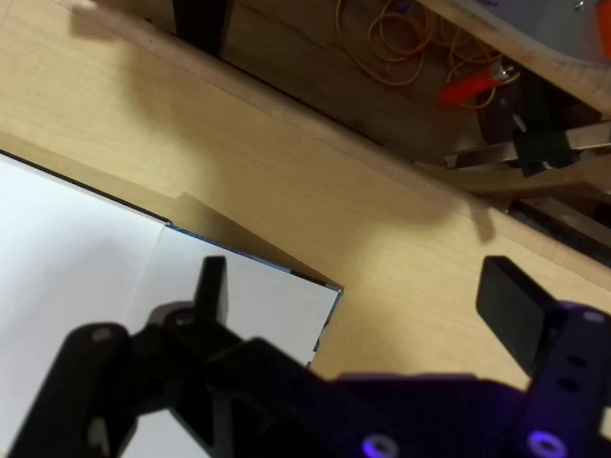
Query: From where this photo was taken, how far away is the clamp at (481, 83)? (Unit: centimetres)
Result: 43.1 cm
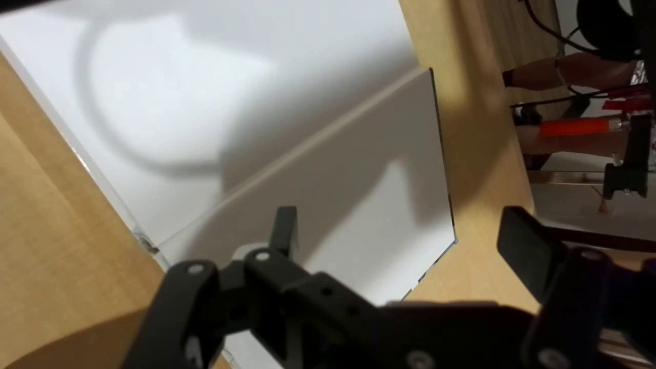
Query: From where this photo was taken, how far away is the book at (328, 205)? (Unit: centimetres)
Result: 26.3 cm
